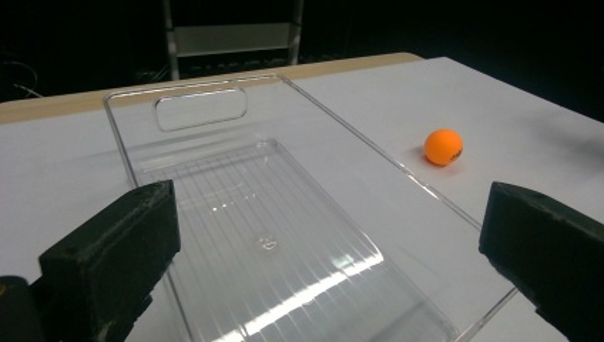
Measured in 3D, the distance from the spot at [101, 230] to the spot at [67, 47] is 59.9 inches.
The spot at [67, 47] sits 47.2 inches from the camera.
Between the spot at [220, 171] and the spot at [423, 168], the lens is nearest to the spot at [220, 171].
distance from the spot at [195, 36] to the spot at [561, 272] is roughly 74.2 inches
